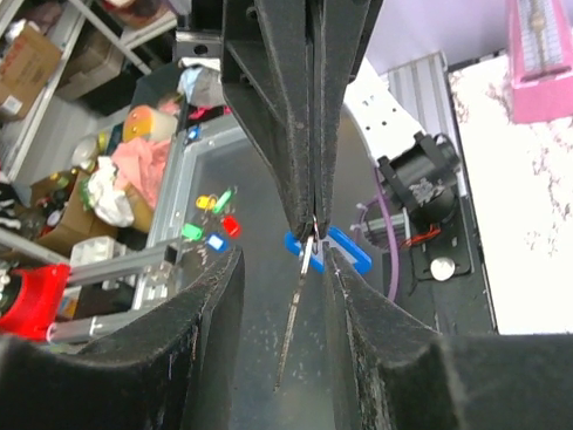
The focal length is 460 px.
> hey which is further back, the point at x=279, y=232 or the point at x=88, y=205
the point at x=88, y=205
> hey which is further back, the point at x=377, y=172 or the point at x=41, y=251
the point at x=41, y=251
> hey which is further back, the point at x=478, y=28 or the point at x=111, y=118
the point at x=111, y=118
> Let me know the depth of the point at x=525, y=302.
506 mm
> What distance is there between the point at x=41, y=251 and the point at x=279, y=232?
1606 mm
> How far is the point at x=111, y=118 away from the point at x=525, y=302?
2821 mm
